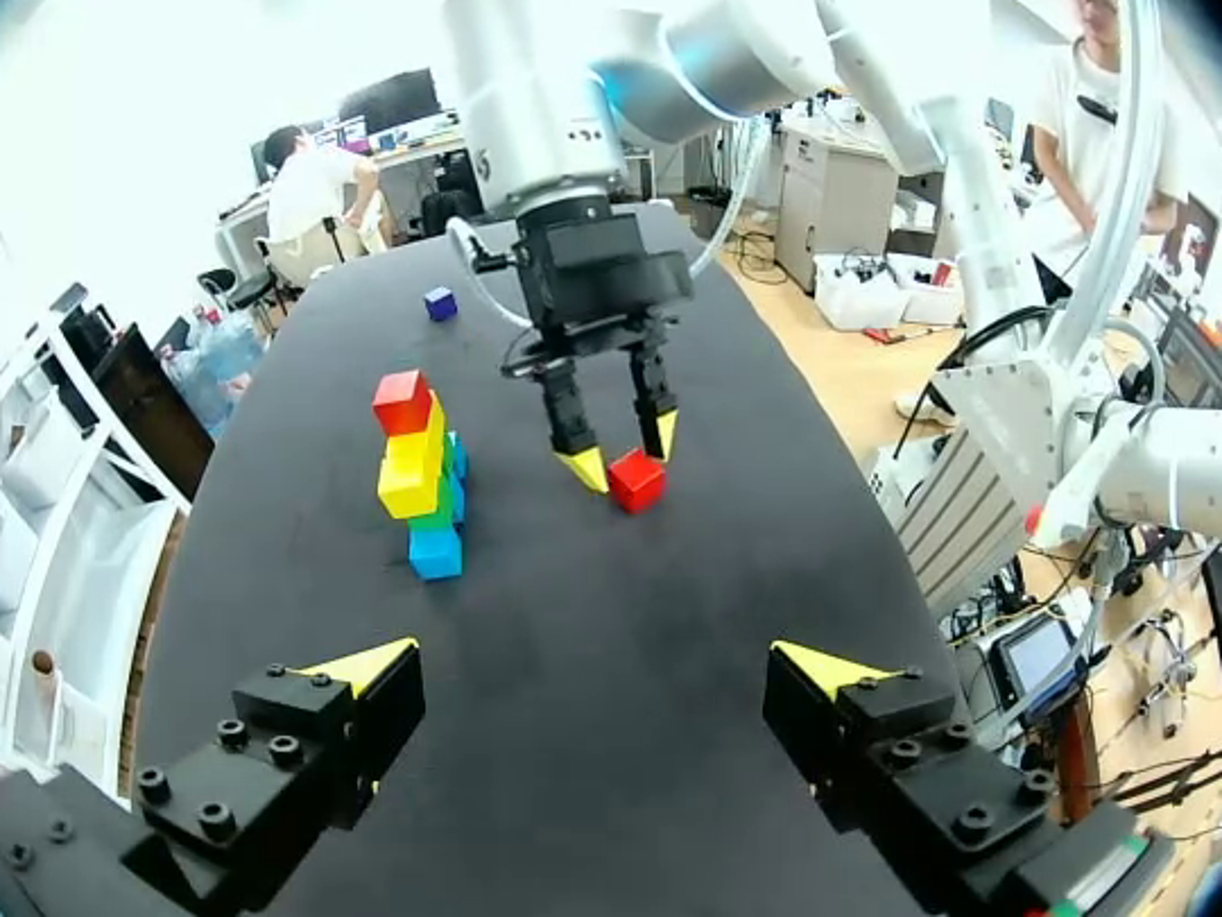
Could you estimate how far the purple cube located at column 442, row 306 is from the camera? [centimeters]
55.7 centimeters or so.
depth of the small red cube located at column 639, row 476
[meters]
Somewhere near 0.345 meters.
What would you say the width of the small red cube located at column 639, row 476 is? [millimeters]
I'd estimate 42 millimeters.
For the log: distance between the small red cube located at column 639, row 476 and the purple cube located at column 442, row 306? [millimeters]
Approximately 375 millimeters.
